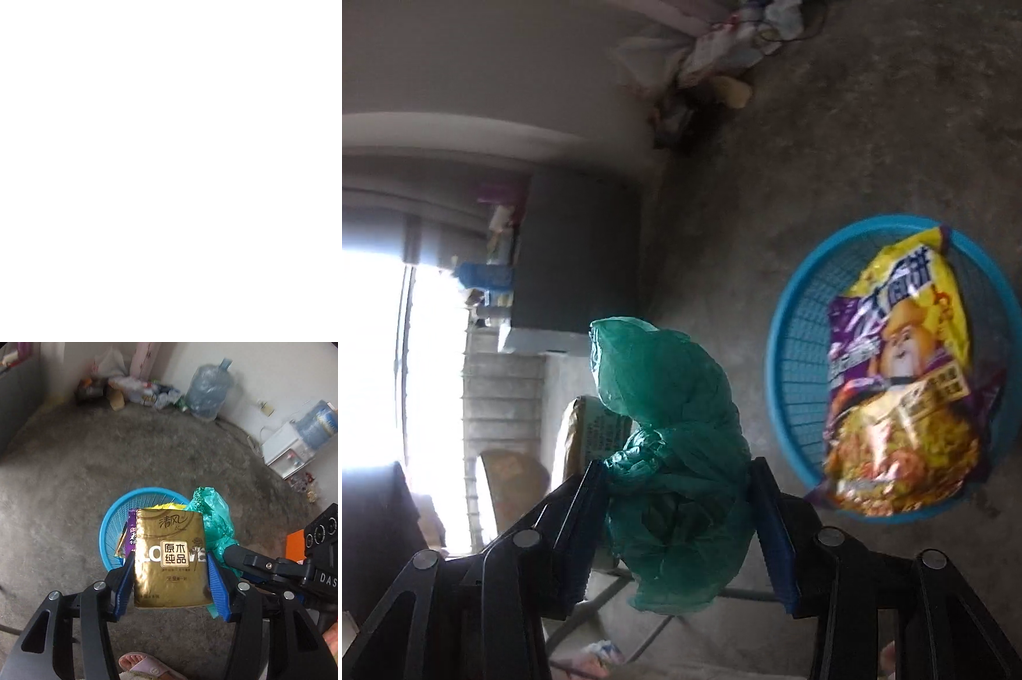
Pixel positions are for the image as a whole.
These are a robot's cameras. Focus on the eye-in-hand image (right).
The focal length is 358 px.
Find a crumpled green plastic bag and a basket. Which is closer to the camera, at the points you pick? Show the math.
Crumpled green plastic bag: at (677, 443), depth: about 11.2 cm
Basket: at (795, 371), depth: about 36.5 cm
Depths: 11.2 < 36.5
Closer to the camera: crumpled green plastic bag
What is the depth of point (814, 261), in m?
0.321
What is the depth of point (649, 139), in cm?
96.7
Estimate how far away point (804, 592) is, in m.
0.063
